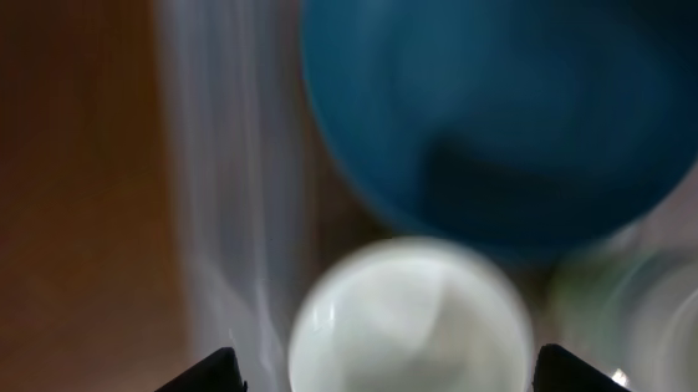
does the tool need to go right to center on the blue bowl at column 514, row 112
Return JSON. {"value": true}
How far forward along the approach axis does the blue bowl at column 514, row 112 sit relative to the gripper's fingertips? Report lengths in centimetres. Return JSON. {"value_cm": 17.3}
